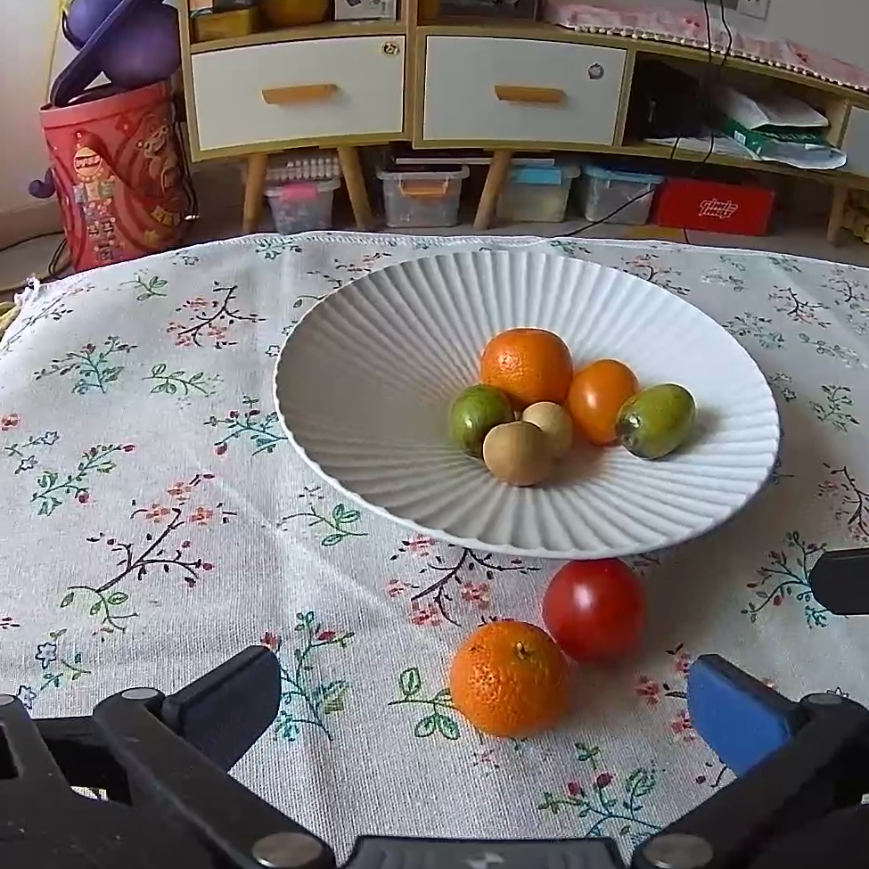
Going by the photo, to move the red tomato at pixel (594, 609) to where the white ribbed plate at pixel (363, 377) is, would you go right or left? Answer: left
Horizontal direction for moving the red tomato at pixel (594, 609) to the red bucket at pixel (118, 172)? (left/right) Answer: left
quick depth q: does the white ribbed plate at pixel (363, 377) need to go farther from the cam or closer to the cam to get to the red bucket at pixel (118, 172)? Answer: farther
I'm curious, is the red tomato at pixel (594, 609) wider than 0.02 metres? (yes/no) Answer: yes
